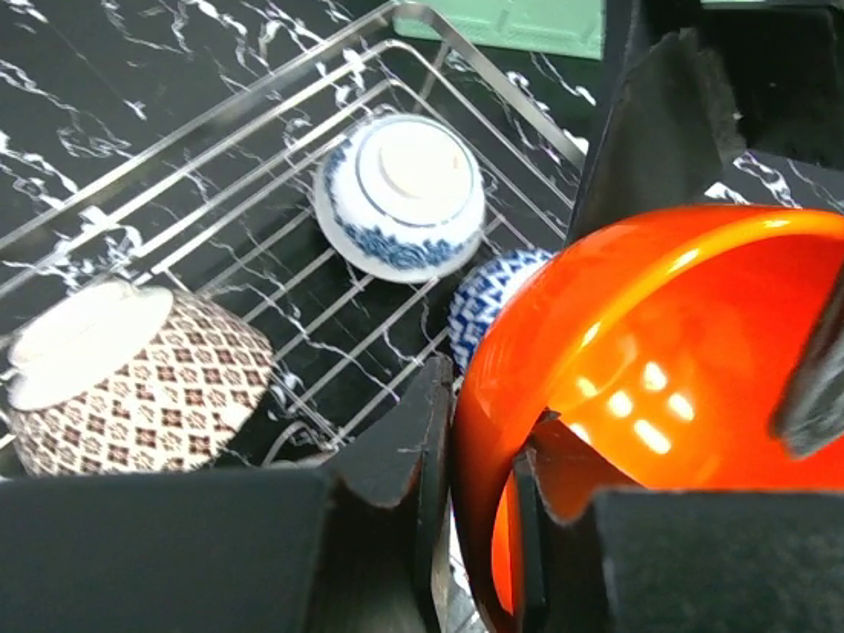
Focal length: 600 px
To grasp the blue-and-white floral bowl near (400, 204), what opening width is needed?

About 10.9 cm.

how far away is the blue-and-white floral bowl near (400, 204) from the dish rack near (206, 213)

About 14.1 cm.

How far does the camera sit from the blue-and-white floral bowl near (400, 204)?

About 35.8 cm.

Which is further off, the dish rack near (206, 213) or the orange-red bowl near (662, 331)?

The dish rack.

